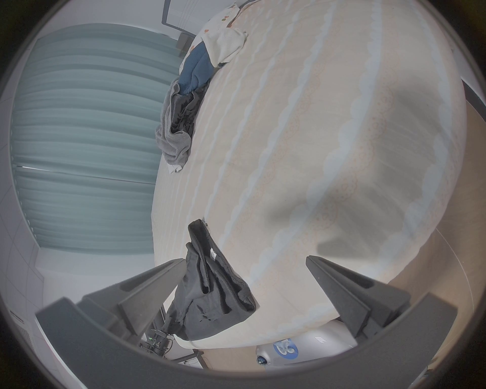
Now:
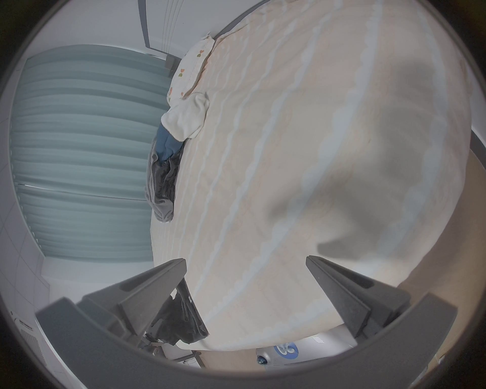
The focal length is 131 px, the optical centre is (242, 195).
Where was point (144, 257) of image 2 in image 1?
[144, 249]
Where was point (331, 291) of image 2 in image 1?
on the gripper
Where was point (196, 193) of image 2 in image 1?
[240, 86]
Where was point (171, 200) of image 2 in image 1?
[190, 135]
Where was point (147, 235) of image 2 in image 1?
[148, 224]
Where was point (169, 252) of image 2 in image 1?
[178, 207]
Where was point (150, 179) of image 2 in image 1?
[167, 110]
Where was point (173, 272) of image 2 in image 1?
on the gripper
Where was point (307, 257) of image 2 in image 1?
on the gripper
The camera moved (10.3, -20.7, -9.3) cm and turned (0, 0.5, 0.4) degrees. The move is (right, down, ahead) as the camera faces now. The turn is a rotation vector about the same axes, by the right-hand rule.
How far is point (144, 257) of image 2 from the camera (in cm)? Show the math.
Same point in image 1: (144, 249)
Lens distortion: too large to triangulate
Depth: about 211.9 cm
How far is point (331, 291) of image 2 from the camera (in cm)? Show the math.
Same point in image 1: it moves with the camera, so can't triangulate
Depth: about 5.5 cm
